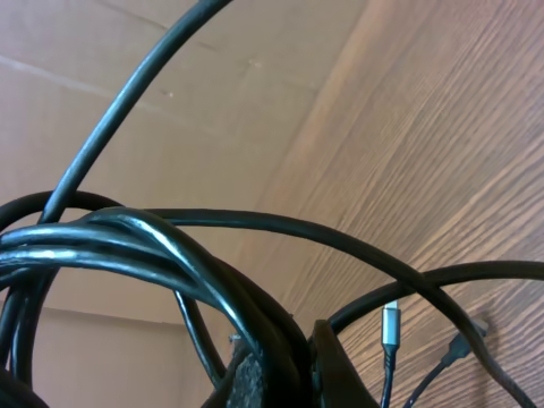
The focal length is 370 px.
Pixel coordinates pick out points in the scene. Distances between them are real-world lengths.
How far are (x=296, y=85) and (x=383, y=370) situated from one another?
44.8cm

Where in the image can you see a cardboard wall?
[111, 90]

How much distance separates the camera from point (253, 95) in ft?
2.013

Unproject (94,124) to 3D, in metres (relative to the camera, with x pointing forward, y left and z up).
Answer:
(0.635, 0.292, 0.133)

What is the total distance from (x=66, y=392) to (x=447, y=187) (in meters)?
1.014

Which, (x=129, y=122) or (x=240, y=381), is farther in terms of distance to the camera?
(x=129, y=122)

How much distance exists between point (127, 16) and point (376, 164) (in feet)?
1.322

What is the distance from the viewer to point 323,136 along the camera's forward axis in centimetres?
55.1

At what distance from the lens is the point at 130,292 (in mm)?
974

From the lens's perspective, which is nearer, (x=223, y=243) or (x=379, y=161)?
(x=379, y=161)

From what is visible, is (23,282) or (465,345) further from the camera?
(465,345)

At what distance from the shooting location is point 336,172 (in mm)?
487

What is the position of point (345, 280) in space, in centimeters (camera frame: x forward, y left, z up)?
(41.0, -8.3, -8.6)

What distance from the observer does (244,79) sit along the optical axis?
1.952 ft

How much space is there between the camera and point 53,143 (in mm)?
655

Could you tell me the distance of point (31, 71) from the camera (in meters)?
0.570

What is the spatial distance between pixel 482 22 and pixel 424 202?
164 mm

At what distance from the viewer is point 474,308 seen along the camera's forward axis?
9.82 inches
